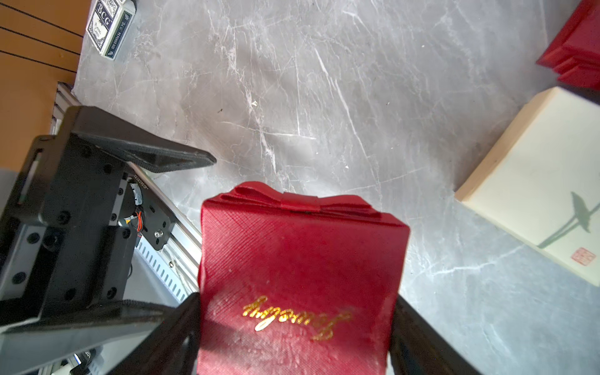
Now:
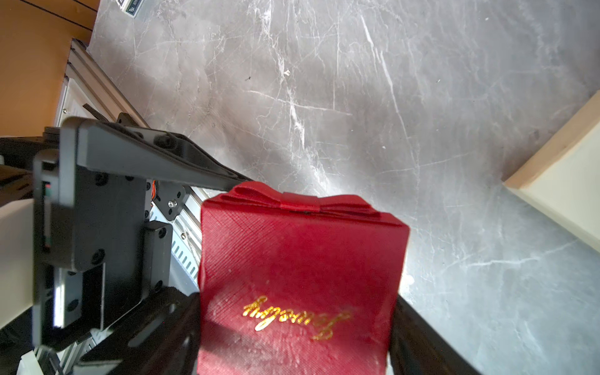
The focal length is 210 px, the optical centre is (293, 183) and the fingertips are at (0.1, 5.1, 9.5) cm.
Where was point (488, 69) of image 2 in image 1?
[430, 90]
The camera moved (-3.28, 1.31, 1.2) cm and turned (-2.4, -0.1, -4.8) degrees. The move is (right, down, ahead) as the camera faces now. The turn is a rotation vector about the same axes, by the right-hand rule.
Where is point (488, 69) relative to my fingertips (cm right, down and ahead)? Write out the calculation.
Match in image 1: (430, 90)
Lens distortion: small
Corrected for the turn = (430, 90) rotated by (2.4, 0.1, 4.8) degrees = (441, 91)
Disparity in x = 441 − 488 = -47 px
Pixels from centre = 441 − 293 = 148 px
Depth = (focal length × move right − pixels from centre × move ahead) ÷ disparity = (210 × (-3.28) − 148 × 1.2) ÷ (-47) = (-688.8 − 177.6) ÷ (-47) = -866.4 ÷ (-47) = 18.4 cm
Right of the camera ≈ 17.2 cm
Down from the camera ≈ -9.3 cm
From the fingertips = (right, down, depth) − fingertips = (17.2, -9.3, 18.4) − (0.1, 5.1, 9.5) = (17.1, -14.4, 8.9) cm
If I closed now, would that point be between the fingertips? no
